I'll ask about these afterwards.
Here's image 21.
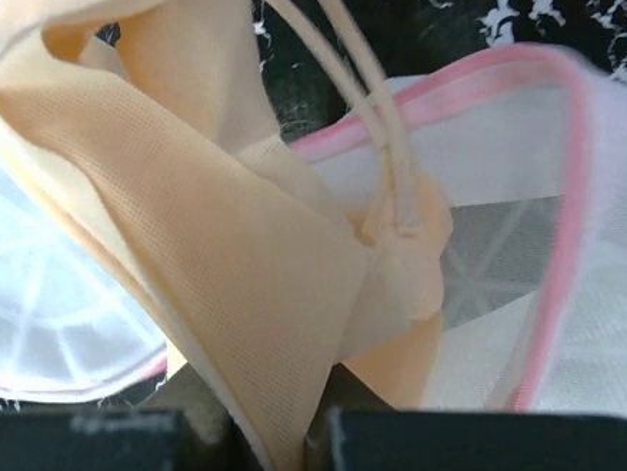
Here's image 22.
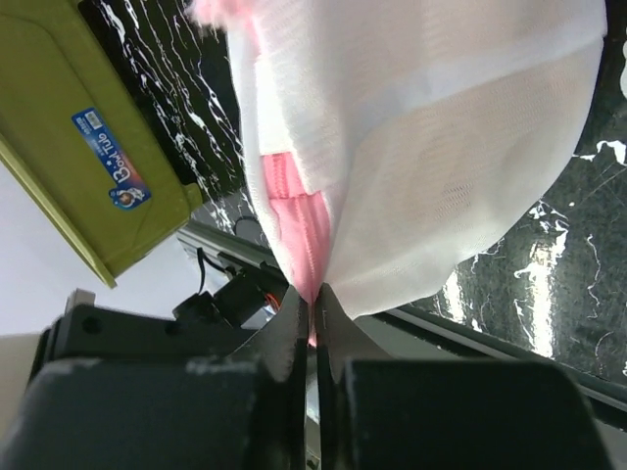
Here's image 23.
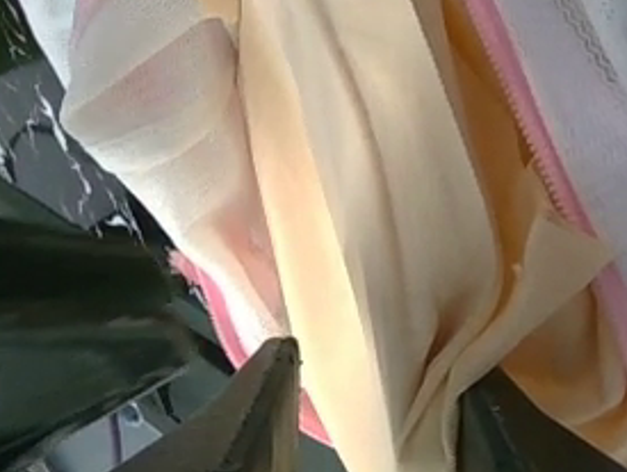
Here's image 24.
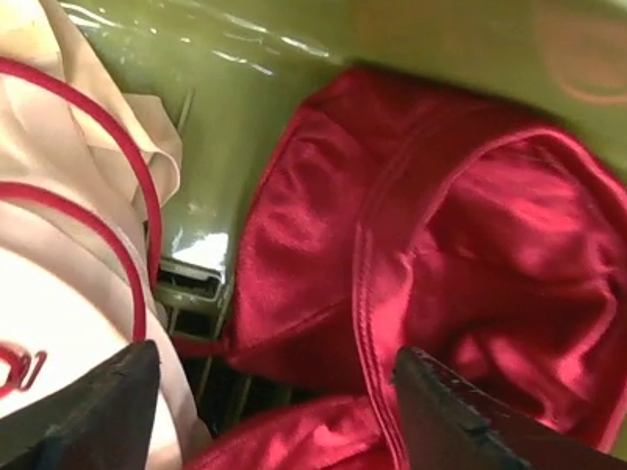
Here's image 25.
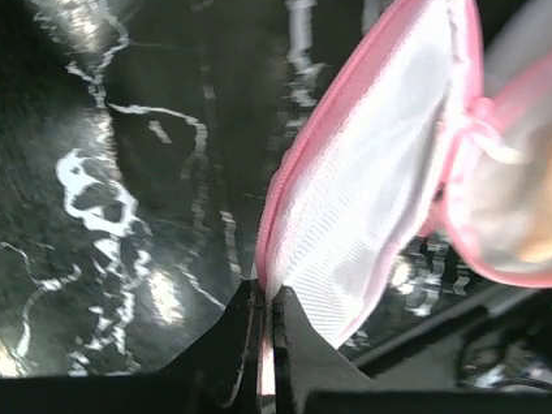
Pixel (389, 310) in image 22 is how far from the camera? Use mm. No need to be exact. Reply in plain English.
The depth of pixel (389, 310) in image 22 is 378 millimetres.
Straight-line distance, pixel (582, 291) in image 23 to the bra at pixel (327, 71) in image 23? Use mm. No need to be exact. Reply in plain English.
The direct distance between pixel (582, 291) in image 23 and the bra at pixel (327, 71) in image 23 works out to 47 millimetres.
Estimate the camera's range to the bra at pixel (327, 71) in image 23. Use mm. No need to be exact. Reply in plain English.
The distance between the lens and the bra at pixel (327, 71) in image 23 is 119 millimetres.
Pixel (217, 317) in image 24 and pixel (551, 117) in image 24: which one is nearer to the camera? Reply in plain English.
Of pixel (217, 317) in image 24 and pixel (551, 117) in image 24, nearest the camera position is pixel (551, 117) in image 24.
